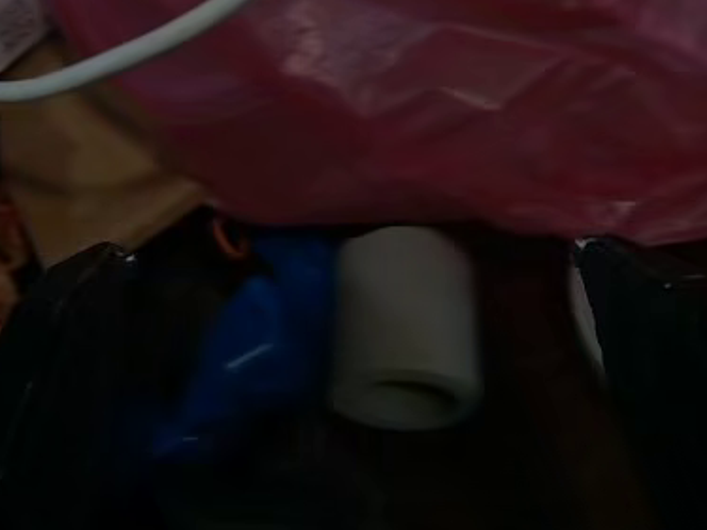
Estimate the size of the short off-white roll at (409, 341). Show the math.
Real size: about 4.4 cm
Endpoints: (403, 431), (417, 226)
Size in pixels = sqrt((417 - 403)^2 + (431 - 226)^2) = 205 px
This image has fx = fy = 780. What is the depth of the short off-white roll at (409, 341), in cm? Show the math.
Distance = focal length * real size / size in pixels = 780 * 4.4 / 205 = 16.7 cm
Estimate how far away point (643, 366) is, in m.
0.090
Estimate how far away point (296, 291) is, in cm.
16.9
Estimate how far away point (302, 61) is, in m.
0.143
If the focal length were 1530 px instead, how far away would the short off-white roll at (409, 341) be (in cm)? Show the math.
Distance = focal length * real size / size in pixels = 1530 * 4.4 / 205 = 32.8 cm
